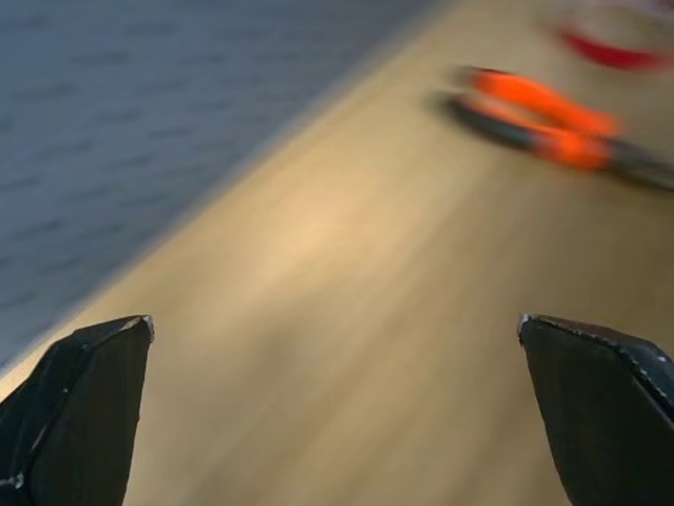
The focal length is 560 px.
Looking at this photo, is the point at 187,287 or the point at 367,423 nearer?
the point at 367,423

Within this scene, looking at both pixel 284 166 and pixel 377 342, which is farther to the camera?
pixel 284 166

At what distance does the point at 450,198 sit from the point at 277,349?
12.9 cm

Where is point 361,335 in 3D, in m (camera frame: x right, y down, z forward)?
(0.011, 0.038, 0.252)

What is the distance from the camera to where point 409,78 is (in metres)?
0.362

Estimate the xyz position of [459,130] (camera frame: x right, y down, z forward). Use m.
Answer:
(0.072, -0.072, 0.338)

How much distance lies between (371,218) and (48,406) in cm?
23.9

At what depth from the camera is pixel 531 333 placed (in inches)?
4.19

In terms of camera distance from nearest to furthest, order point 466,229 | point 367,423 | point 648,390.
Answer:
point 648,390
point 367,423
point 466,229

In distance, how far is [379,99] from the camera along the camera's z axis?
0.348 m

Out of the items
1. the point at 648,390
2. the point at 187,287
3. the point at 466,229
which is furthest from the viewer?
the point at 466,229

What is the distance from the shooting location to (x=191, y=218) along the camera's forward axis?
0.916 ft

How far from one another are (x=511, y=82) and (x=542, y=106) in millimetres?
24

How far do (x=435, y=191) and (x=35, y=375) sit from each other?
10.27 inches

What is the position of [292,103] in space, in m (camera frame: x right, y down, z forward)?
(-0.026, -0.085, 0.321)

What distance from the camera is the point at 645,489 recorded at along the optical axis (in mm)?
72

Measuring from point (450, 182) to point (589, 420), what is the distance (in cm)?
23.8

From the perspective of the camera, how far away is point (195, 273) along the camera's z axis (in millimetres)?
260

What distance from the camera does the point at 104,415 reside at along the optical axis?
0.075 metres

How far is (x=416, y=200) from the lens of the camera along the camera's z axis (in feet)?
0.997

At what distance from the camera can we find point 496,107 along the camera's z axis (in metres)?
0.352

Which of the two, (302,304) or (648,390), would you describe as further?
(302,304)
